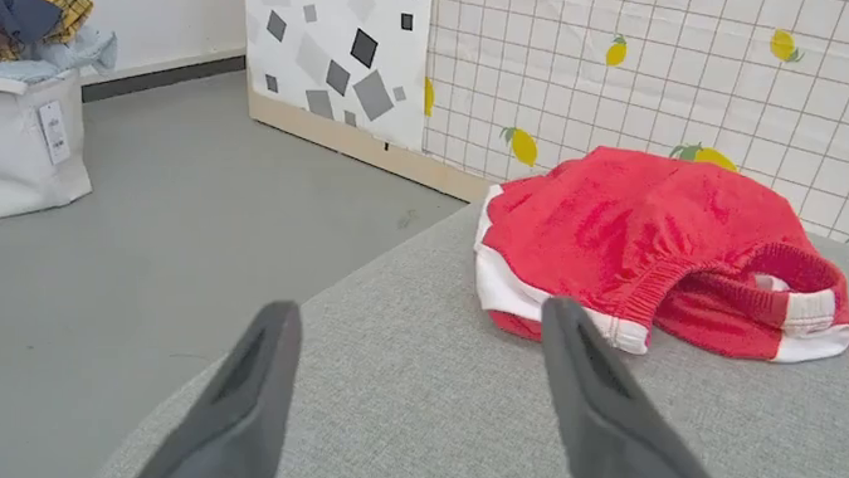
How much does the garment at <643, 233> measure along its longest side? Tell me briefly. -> Estimated 196mm.
